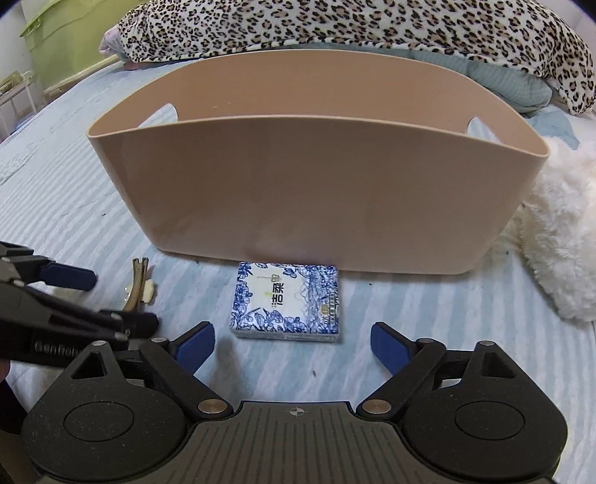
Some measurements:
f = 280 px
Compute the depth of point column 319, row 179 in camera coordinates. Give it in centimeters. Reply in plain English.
The depth of point column 319, row 179 is 12.0 cm.
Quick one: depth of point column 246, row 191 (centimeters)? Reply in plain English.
In this image, the depth of point column 246, row 191 is roughly 13.2 cm.
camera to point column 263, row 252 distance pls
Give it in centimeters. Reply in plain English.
The range from the camera to point column 263, row 252 is 17.5 cm.
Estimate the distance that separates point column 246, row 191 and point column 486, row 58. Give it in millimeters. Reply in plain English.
Measured in 3D, the distance from point column 246, row 191 to point column 486, row 58 is 635 mm.
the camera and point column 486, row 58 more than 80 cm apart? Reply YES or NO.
NO
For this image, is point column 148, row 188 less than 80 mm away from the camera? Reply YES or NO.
NO
